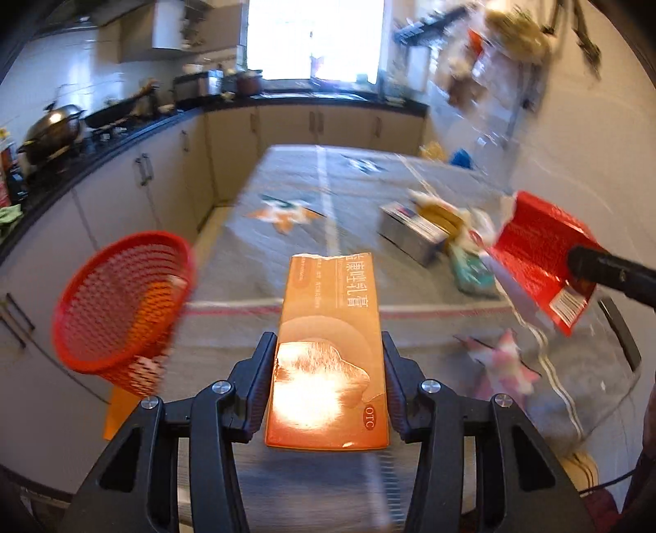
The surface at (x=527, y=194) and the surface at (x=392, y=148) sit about 159 centimetres from each other.
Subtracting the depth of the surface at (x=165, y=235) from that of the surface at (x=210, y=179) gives 127 centimetres.
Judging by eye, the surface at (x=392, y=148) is 148 centimetres from the camera.
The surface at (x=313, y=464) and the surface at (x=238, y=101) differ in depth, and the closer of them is the surface at (x=313, y=464).
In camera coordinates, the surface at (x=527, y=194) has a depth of 12 centimetres.
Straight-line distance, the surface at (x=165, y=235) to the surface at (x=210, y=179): 153 centimetres.
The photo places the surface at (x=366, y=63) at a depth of 150 centimetres.
